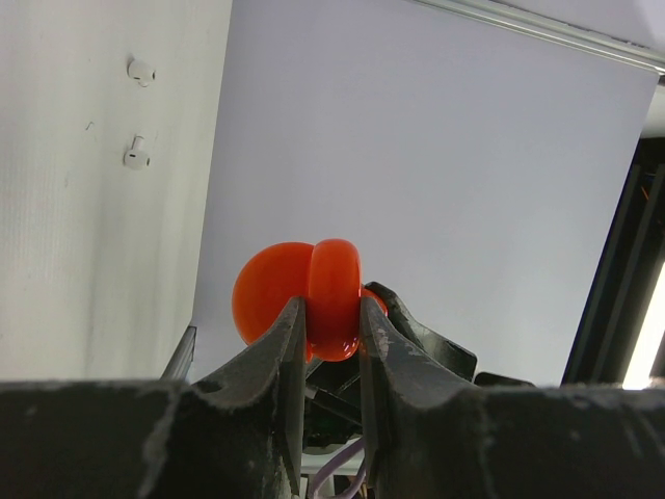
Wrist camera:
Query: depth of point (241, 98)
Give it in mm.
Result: 751
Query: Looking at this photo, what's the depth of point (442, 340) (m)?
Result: 0.244
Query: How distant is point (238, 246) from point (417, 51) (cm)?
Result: 52.1
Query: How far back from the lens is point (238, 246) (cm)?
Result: 81.1
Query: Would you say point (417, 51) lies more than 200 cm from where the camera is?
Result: no
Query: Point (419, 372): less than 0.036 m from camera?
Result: no
